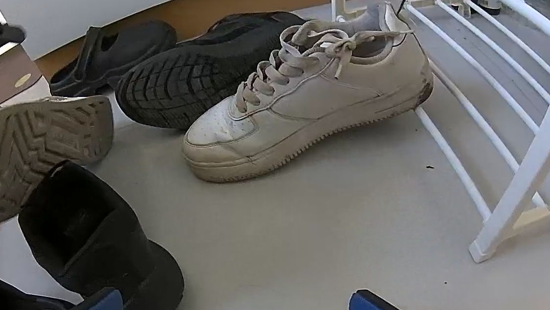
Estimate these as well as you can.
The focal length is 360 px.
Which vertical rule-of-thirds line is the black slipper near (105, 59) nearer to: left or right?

Left.

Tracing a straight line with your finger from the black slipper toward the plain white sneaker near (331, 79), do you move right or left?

Right.

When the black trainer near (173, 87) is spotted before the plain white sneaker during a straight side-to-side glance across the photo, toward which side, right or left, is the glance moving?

Right.

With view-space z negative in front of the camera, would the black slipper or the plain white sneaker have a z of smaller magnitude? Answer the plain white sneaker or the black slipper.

The plain white sneaker.

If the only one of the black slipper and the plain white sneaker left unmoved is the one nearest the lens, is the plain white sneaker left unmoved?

Yes.

